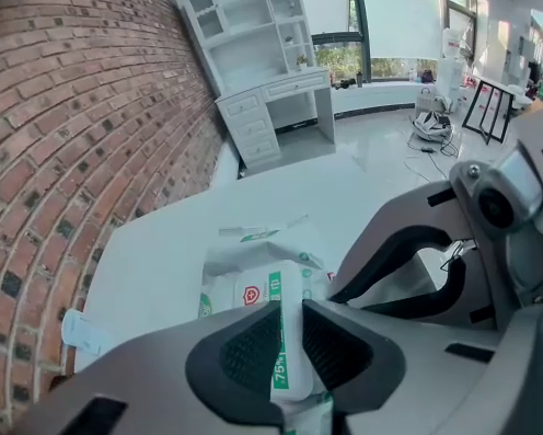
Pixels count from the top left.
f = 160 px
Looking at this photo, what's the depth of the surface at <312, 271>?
roughly 12.0 centimetres
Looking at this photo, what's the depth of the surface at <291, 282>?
roughly 11.5 centimetres
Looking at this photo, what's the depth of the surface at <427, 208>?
roughly 6.8 centimetres
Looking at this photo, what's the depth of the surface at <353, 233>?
roughly 16.4 centimetres
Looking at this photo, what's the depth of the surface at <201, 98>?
roughly 126.0 centimetres
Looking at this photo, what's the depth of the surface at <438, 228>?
roughly 6.1 centimetres
